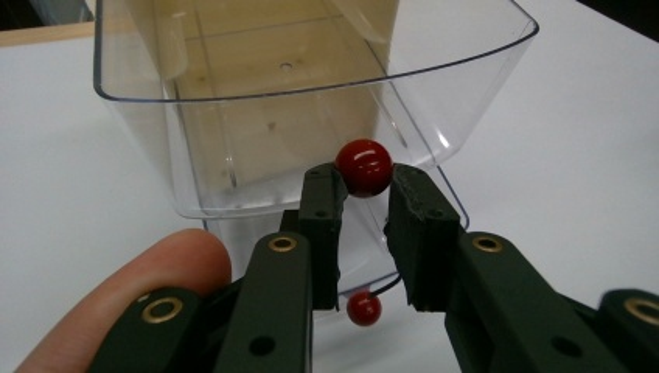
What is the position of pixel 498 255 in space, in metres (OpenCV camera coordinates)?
(0.035, 0.014, 0.070)

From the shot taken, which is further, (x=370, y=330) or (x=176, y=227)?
(x=176, y=227)

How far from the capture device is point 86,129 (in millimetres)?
288

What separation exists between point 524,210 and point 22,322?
327 millimetres

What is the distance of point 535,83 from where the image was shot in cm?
35.1

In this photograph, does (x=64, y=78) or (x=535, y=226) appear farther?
(x=64, y=78)

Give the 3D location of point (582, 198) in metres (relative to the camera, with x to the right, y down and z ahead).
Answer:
(0.193, 0.009, 0.256)

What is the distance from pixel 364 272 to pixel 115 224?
0.172 meters

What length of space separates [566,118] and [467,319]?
322mm

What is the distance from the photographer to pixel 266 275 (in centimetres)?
6.4

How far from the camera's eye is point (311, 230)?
79 millimetres

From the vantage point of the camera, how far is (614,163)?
0.917 feet

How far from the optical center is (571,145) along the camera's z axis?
292mm

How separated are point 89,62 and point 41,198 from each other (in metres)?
0.181

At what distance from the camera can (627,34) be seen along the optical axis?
0.420m

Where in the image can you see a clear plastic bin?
(311, 70)

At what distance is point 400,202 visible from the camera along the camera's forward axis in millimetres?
93

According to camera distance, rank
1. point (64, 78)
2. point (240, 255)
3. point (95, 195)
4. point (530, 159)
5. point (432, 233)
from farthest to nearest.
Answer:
1. point (64, 78)
2. point (530, 159)
3. point (95, 195)
4. point (240, 255)
5. point (432, 233)

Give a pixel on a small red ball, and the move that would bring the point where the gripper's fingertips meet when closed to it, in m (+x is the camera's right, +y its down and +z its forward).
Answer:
[362, 165], offset (0.001, -0.014, -0.002)
